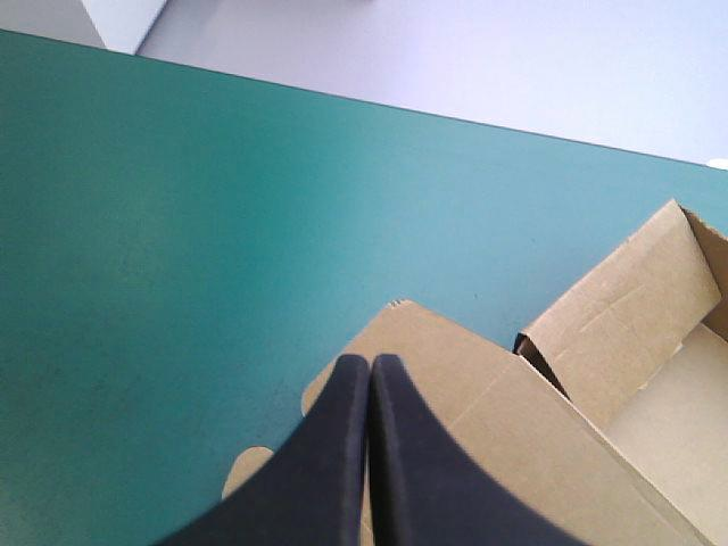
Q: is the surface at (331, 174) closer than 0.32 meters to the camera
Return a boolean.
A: false
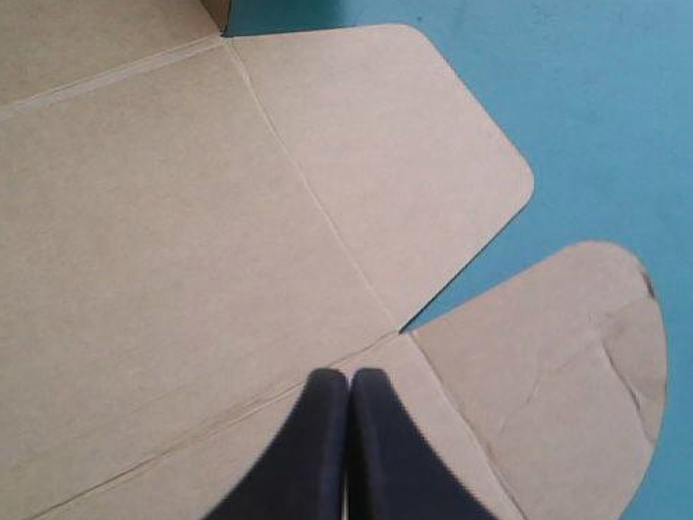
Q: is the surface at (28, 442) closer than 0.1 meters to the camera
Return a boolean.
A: false
